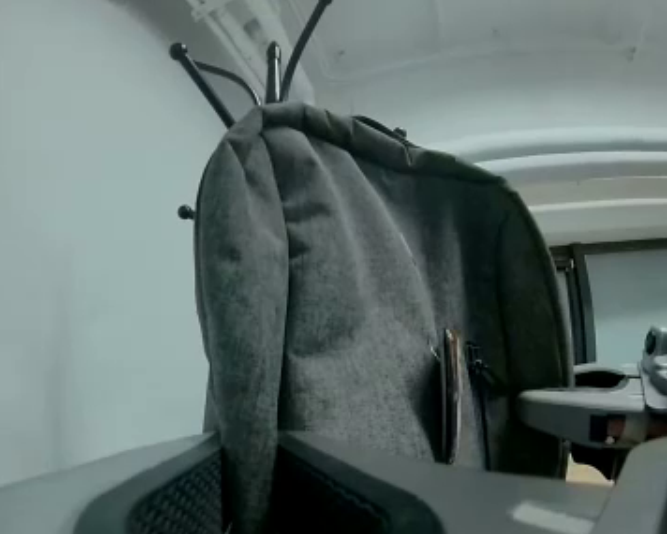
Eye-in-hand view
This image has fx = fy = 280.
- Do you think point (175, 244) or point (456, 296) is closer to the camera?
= point (456, 296)
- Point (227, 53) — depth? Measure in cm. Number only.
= 135.7
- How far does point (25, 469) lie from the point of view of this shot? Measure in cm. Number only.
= 31.8
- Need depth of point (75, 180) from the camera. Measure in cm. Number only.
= 62.5
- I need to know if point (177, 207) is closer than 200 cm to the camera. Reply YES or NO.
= YES
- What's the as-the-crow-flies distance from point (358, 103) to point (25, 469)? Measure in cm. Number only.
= 246.2
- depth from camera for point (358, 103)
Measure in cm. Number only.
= 189.8
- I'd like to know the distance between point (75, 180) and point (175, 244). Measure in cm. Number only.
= 47.2
